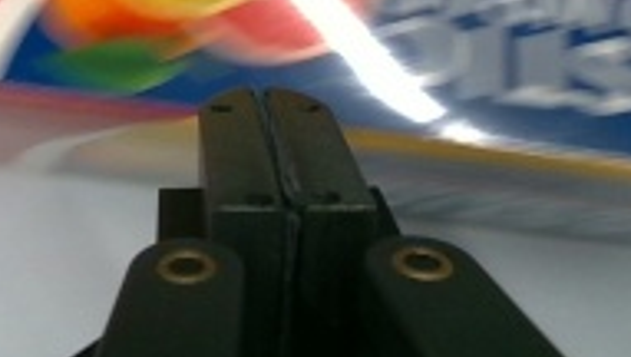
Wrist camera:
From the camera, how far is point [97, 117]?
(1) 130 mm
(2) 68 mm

1

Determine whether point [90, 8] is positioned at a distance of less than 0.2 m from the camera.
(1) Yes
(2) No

1

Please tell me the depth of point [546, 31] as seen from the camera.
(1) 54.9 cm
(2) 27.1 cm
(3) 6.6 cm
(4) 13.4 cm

4

